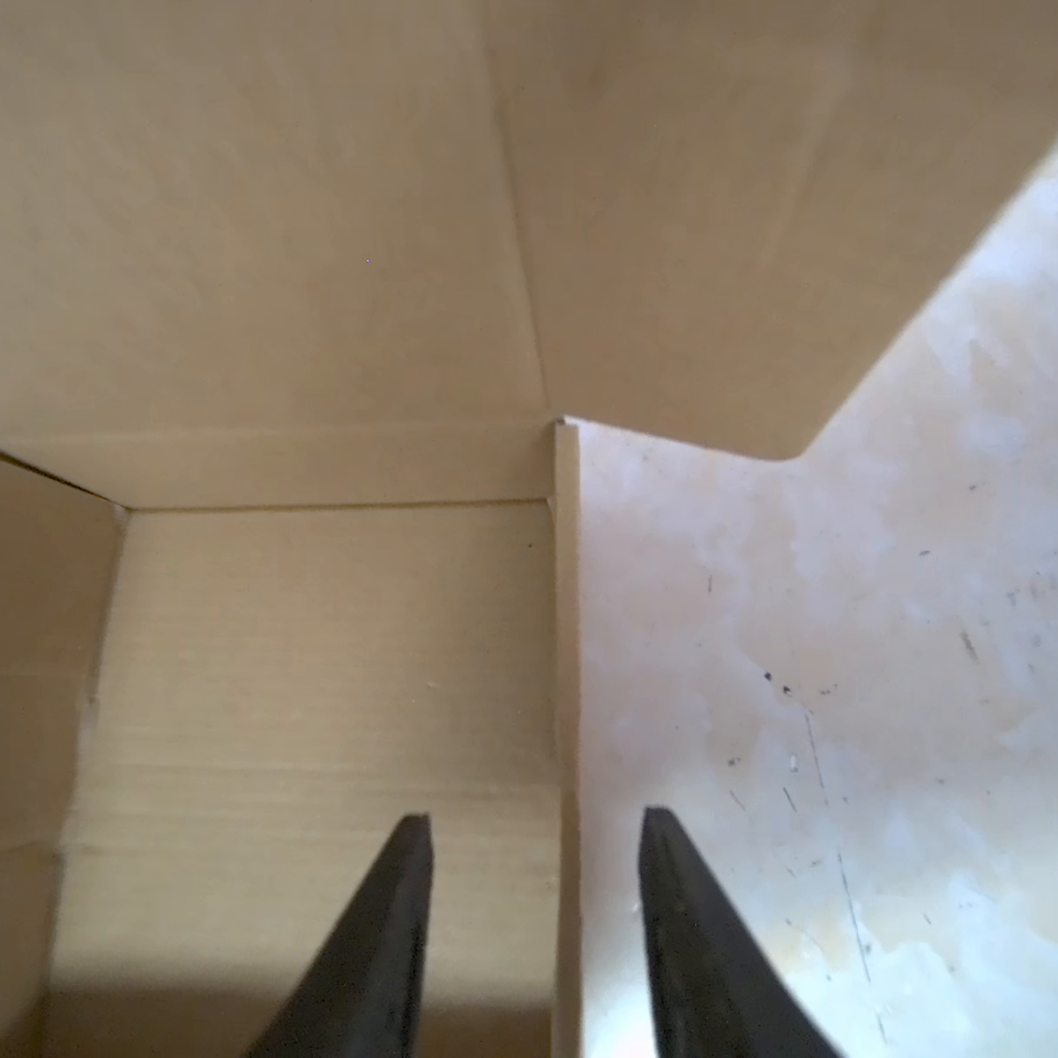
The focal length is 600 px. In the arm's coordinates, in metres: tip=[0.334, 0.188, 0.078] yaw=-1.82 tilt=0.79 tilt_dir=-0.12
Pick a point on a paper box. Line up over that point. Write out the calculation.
Paper box: at (314, 643)
Where the gripper would land: (555, 801)
Offset right in the image: about -0.070 m
Offset up in the image: about 0.040 m
Image right, in the arm's axes = (cos(yaw), sin(yaw)) = (cos(-1.82), sin(-1.82)) = (-0.247, -0.969)
Image up, in the arm's axes = (-sin(yaw), cos(yaw)) = (0.969, -0.247)
Move = offset right * image right + offset up * image up = -0.070 * (-0.247, -0.969) + 0.040 * (0.969, -0.247) = (0.056, 0.058) m
Goal = tip + move = (0.334, 0.188) + (0.056, 0.058) = (0.390, 0.246) m
Distance to move = sqrt(0.056^2 + 0.058^2) = 0.081 m
Lined up already (within 0.02 m)? 0.081 >= 0.02, so no
